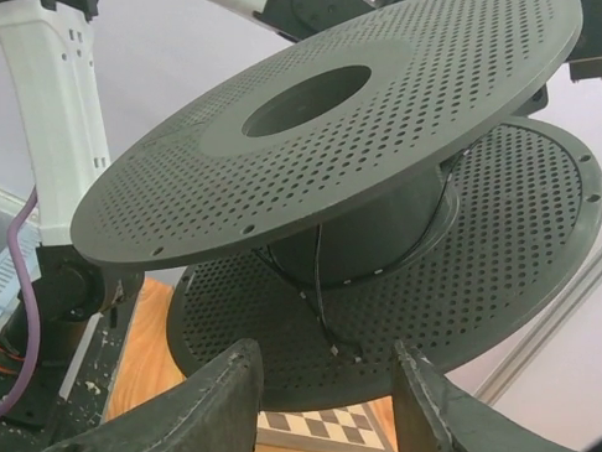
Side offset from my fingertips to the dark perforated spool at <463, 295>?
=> 0.044 m right.
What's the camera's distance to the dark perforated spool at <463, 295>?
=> Its depth is about 0.175 m.
